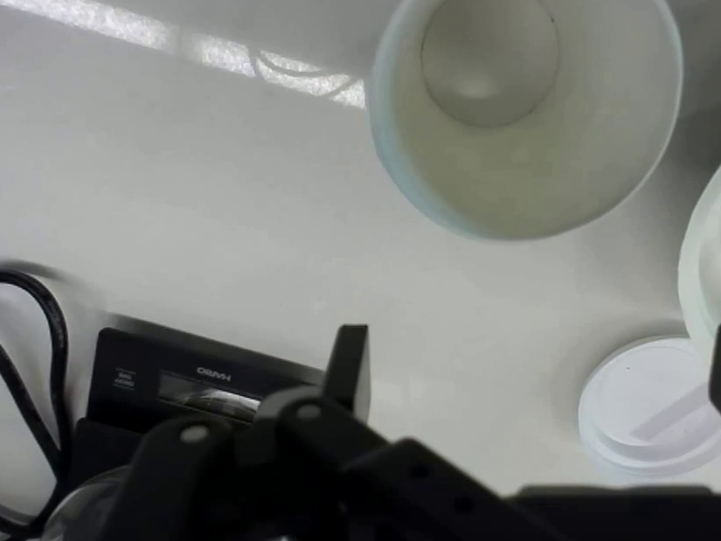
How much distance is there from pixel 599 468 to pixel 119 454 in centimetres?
27.1

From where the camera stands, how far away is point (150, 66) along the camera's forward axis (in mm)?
296

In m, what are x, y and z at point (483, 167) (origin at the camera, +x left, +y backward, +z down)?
(-0.049, -0.249, -0.041)

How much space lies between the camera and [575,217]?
0.654ft

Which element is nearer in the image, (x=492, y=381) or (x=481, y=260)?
(x=481, y=260)

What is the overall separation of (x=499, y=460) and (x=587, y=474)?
0.178 ft

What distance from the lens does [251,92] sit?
29.7 centimetres

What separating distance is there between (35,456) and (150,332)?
11.4cm

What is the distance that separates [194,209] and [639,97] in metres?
0.214

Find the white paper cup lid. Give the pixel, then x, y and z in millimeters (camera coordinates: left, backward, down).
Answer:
[643,409], at (-158, -346, 78)

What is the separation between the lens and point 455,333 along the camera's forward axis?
1.111ft

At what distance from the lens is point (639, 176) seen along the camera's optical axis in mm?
189

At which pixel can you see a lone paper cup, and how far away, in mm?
(578, 146), 228 mm

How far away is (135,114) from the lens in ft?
1.006

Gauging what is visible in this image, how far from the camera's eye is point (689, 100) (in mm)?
277

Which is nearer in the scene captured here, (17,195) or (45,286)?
(17,195)

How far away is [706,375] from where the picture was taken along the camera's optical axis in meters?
0.332

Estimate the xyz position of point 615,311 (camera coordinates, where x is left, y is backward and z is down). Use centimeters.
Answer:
(-13.3, -32.4, 2.2)
